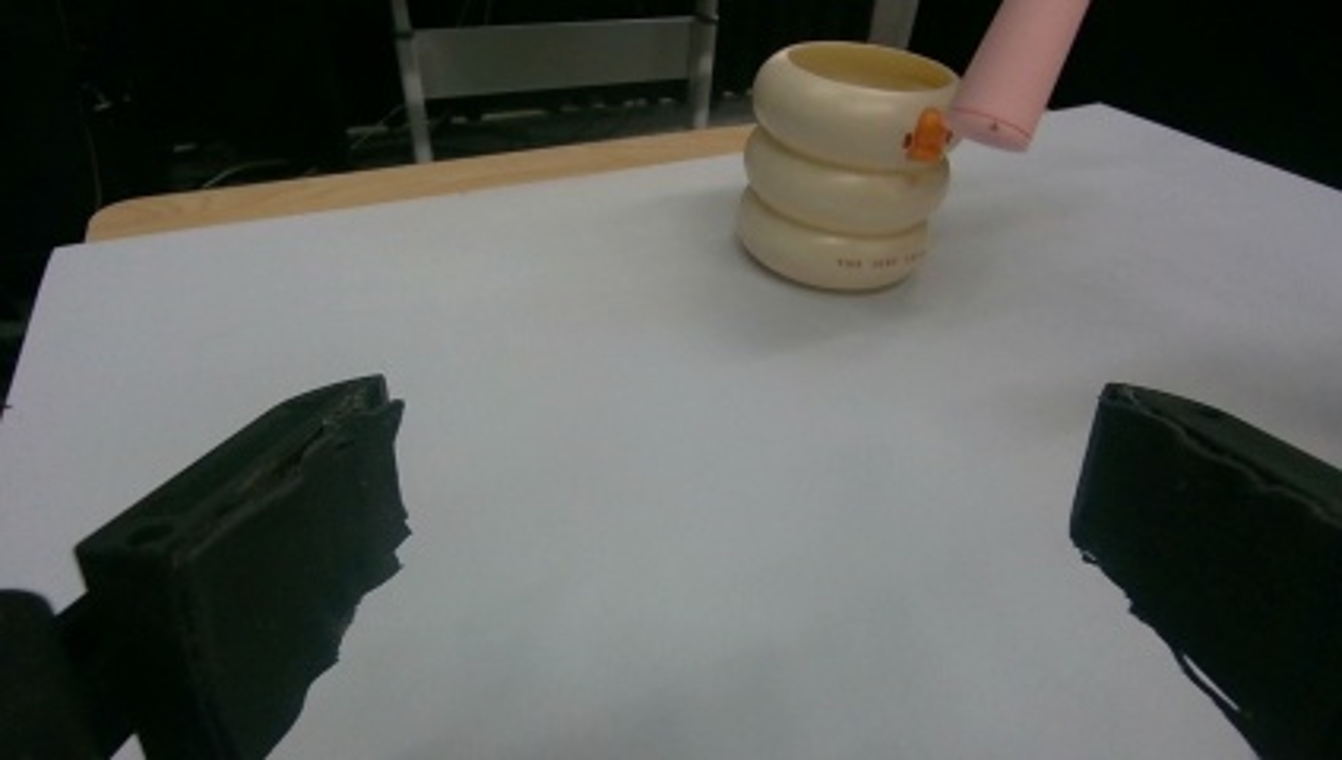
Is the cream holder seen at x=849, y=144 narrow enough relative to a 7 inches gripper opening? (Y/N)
Y
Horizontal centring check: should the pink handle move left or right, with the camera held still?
left
